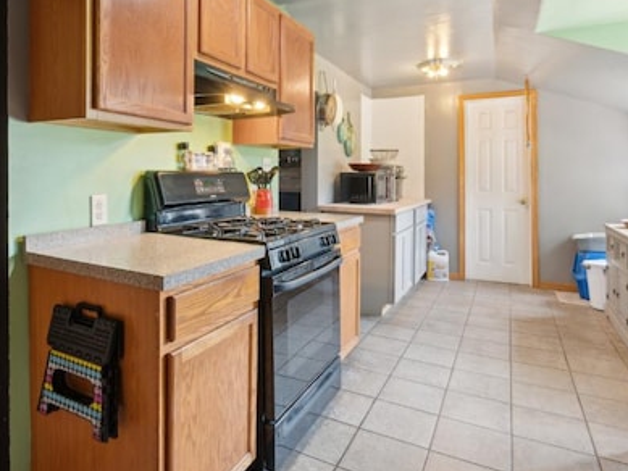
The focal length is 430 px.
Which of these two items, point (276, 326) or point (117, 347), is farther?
point (276, 326)

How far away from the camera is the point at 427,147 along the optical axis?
5.31 metres

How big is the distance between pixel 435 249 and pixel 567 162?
1.58m

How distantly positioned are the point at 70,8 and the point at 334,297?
1764mm

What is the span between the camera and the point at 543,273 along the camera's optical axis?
506cm

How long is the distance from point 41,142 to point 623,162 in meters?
5.17

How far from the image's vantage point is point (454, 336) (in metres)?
3.48

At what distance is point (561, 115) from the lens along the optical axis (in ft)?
16.0

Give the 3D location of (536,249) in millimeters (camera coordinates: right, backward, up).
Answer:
(2287, -5056, -113)

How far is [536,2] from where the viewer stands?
2844 mm

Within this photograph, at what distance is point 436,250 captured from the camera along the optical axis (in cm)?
527

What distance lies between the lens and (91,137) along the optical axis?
1.60m

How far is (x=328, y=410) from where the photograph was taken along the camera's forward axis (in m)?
2.30

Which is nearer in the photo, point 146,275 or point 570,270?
point 146,275

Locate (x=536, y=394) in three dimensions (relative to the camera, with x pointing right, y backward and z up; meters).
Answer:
(1.16, -2.64, -0.84)

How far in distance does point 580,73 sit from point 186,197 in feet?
12.0

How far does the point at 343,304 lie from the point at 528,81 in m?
3.60

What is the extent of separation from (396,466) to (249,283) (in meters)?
0.99

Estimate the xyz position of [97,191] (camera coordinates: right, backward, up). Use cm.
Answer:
(-89, -165, 18)

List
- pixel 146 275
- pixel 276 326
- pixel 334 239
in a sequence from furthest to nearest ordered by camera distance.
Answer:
pixel 334 239 > pixel 276 326 > pixel 146 275

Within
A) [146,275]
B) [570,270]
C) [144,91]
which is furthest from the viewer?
[570,270]

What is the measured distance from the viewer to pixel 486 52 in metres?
4.13
